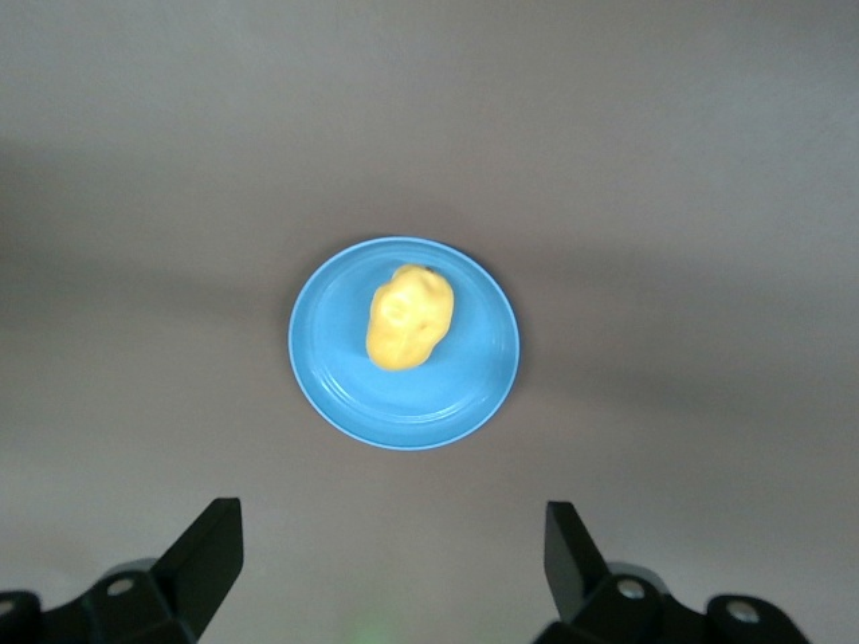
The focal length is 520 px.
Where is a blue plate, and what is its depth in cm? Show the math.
Pixel: (427, 405)
Edges: (289, 343), (518, 343)
Size in pixels = 518 - 289 = 229 px
True size ≈ 20.3 cm
Depth = focal length * true size / size in pixels = 520 * 20.3 / 229 = 46.1 cm
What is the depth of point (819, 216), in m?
0.421
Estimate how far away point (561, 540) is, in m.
0.127
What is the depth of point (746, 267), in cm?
43.8
